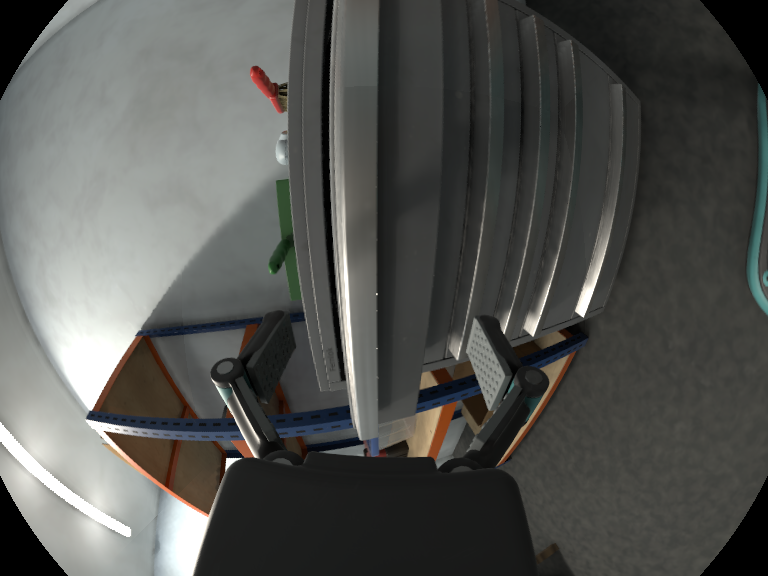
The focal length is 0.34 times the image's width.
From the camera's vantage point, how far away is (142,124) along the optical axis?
16.08 inches

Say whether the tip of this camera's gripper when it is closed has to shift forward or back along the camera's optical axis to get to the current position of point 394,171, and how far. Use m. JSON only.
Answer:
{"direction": "forward", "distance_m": 0.054}

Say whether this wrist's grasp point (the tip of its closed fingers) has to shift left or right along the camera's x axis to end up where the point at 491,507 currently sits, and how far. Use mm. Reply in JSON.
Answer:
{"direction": "right", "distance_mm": 24}

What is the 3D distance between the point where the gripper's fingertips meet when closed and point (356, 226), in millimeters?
73

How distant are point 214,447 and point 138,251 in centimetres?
110.4

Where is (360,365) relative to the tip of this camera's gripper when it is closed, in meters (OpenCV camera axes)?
(-0.019, 0.045, 0.087)

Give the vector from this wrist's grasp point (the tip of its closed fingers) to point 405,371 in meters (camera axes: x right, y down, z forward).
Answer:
(0.027, 0.075, 0.157)

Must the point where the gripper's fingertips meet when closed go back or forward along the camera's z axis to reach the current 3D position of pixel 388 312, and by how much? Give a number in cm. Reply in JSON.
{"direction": "forward", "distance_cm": 11.2}

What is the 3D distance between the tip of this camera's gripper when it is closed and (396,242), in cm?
10.3

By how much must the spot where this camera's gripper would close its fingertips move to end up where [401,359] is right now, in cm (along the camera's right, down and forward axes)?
(2.1, 5.6, 14.6)

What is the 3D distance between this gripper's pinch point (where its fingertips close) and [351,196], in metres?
0.087

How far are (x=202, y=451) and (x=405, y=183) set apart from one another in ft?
4.800

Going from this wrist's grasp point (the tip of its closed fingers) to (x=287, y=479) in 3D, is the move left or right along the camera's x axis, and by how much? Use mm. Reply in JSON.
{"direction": "left", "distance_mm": 19}

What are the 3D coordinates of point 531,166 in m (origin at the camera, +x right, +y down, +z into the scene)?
(0.216, -0.178, 0.305)

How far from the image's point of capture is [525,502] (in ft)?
2.997

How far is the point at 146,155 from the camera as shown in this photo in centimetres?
46.0

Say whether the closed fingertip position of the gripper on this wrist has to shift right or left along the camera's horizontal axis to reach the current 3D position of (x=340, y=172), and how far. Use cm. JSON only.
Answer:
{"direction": "left", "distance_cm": 2.5}

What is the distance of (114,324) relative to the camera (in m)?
0.618

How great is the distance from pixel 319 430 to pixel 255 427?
0.489 metres

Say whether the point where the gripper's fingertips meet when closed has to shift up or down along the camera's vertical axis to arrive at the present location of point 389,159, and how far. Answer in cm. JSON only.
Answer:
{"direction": "up", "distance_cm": 12.3}
